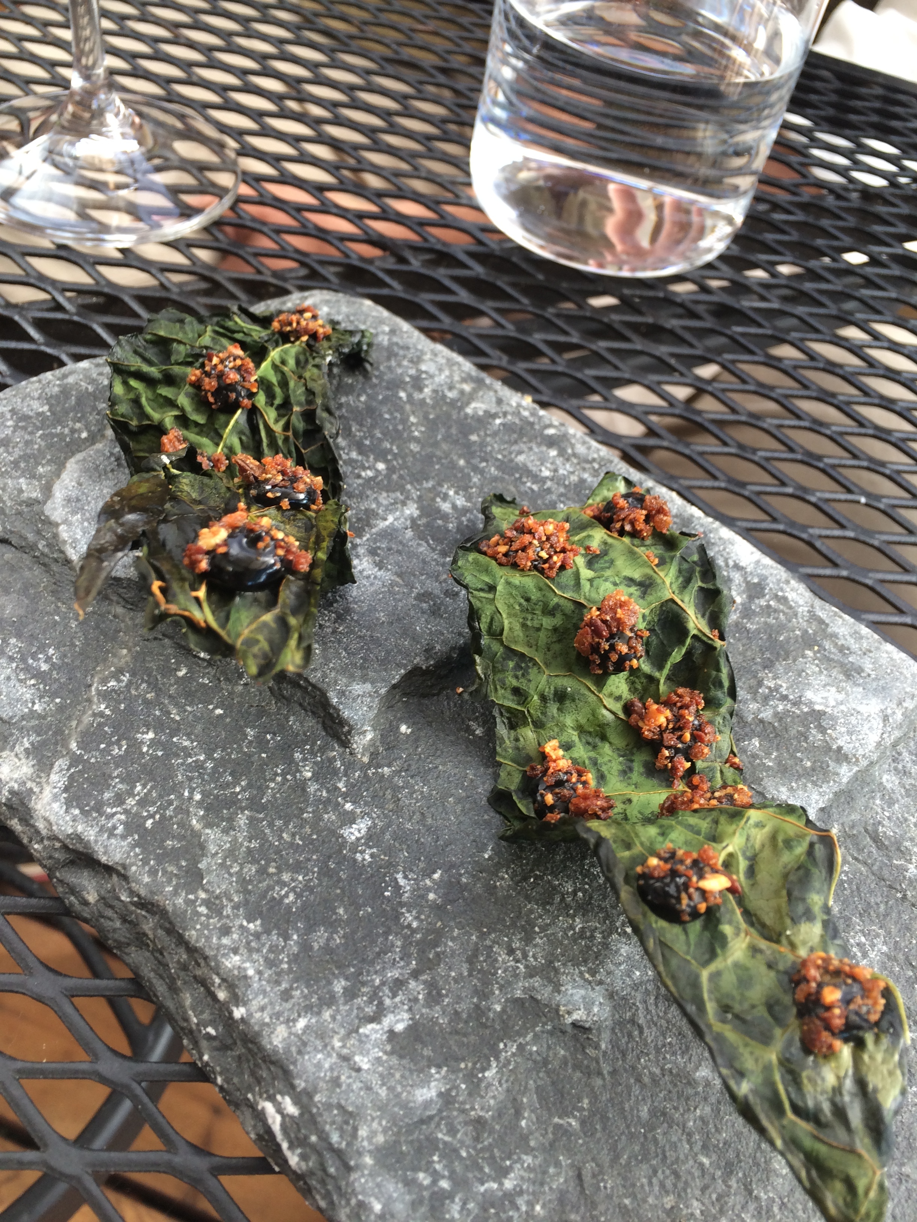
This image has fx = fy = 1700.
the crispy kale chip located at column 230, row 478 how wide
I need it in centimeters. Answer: Approximately 5.3 centimeters.
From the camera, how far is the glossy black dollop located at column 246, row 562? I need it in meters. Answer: Close to 0.370 meters.
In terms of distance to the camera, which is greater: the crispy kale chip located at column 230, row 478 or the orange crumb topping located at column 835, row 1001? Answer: The crispy kale chip is more distant.
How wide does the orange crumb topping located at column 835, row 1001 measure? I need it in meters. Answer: That'd be about 0.018 meters.
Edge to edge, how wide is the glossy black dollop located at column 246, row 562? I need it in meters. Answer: My estimate is 0.015 meters.
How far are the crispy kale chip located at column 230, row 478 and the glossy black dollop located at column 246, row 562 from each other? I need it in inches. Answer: approx 2.1 inches
